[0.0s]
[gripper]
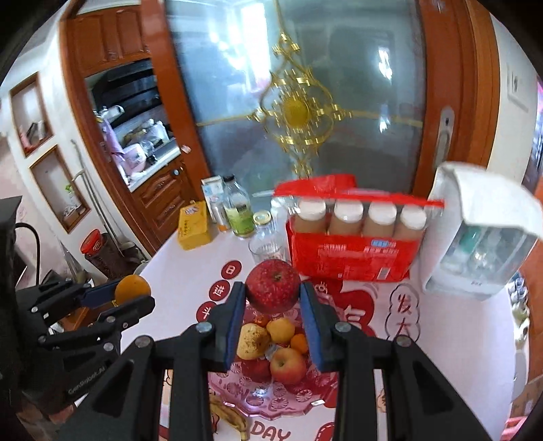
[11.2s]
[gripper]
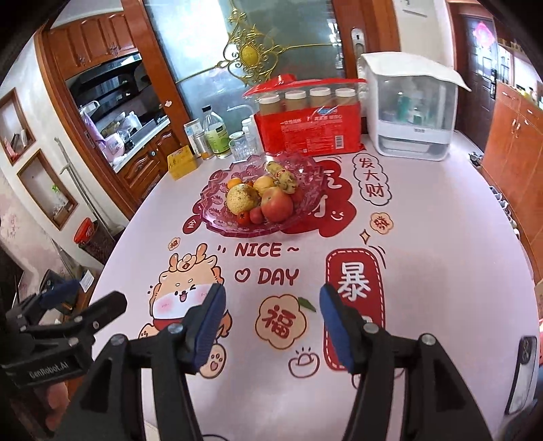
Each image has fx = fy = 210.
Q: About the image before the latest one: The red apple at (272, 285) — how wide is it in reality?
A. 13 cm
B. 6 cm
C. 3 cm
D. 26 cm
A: C
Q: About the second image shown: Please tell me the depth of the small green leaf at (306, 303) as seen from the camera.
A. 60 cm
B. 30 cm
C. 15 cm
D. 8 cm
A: B
